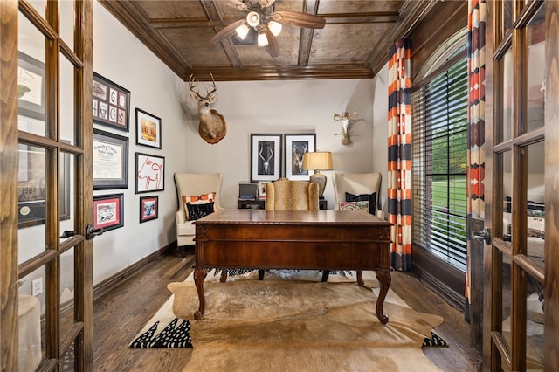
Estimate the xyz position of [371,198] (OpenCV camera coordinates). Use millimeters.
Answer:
(1351, 186, 3631)

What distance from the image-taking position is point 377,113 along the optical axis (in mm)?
4027

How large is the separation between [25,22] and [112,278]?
8.03ft

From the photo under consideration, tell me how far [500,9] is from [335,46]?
294cm

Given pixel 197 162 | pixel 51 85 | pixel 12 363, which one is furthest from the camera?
pixel 197 162

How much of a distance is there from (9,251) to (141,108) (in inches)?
116

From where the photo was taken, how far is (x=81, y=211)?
40.1 inches

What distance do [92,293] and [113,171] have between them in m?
1.84

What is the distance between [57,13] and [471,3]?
8.24 feet

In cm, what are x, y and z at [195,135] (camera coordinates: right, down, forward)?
(-149, -89, 439)

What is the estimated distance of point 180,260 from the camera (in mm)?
3391

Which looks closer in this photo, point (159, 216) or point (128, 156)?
point (128, 156)

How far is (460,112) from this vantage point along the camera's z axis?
2.21 meters

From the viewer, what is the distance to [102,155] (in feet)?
7.93

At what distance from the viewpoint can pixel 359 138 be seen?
14.1 ft

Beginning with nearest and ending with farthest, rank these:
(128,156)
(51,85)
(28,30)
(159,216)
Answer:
(28,30), (51,85), (128,156), (159,216)

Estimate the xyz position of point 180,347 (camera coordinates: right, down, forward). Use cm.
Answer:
(-64, 105, 161)

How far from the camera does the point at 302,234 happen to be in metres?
1.83

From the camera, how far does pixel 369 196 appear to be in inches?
143

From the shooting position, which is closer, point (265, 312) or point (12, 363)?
point (12, 363)

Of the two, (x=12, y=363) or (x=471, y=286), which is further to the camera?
(x=471, y=286)

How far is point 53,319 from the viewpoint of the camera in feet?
2.73

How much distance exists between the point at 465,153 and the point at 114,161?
3372 mm
